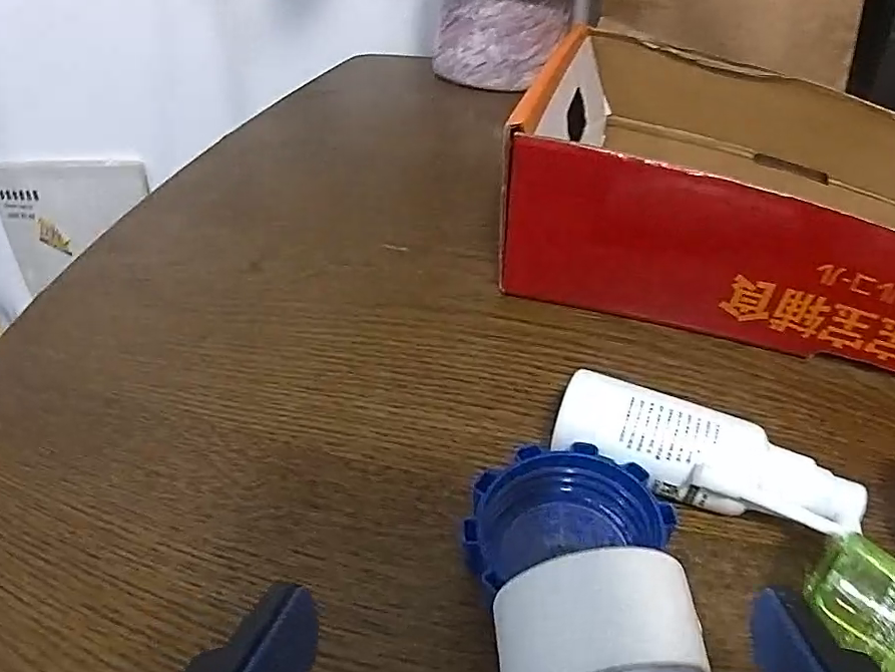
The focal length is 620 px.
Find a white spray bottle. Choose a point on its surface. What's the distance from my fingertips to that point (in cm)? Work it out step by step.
Where the fingertips would meet: pixel (530, 578), depth ~ 13.1 cm
White spray bottle: pixel (688, 447), depth ~ 16.5 cm
Forward = object depth - fingertip depth = 16.5 - 13.1 = 3.4 cm
Right of the fingertips ~ 4.3 cm
Down from the fingertips ~ -2.6 cm
Distance = sqrt(forward**2 + right**2 + down**2) = sqrt(3.4**2 + 4.3**2 + (-2.6)**2) = 6.1 cm
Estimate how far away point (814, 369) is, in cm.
23.5
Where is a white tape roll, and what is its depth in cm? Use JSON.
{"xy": [595, 635], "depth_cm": 10.9}
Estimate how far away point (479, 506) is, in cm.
15.1
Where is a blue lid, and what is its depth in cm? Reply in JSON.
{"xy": [557, 508], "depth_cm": 15.1}
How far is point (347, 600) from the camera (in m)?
0.150
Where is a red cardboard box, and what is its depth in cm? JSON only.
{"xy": [788, 274], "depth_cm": 20.8}
